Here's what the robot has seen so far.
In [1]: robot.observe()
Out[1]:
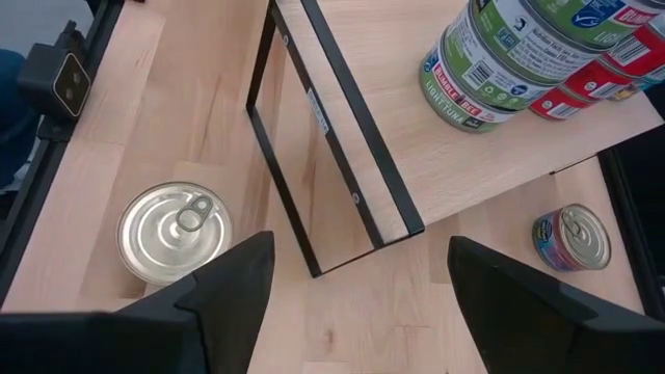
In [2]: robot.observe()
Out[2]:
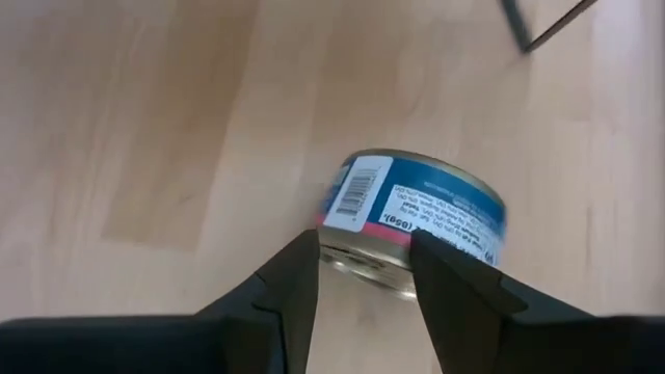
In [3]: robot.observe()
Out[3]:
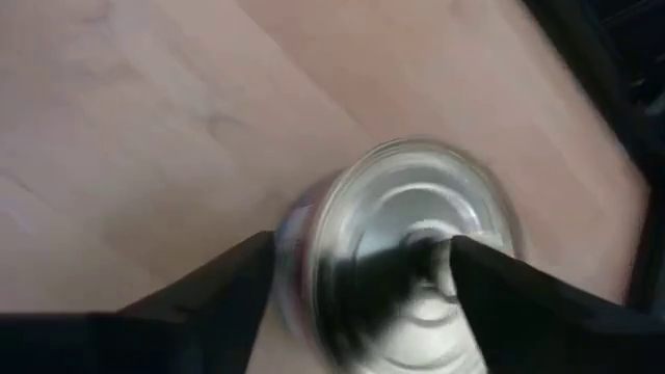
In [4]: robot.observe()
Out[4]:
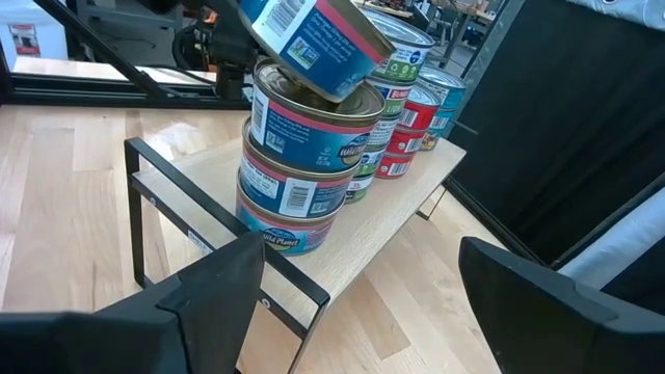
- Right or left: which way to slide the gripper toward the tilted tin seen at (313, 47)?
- left
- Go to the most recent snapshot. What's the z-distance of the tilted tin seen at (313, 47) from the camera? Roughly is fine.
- 16 centimetres
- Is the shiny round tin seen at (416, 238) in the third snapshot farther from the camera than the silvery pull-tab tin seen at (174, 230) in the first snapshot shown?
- nope
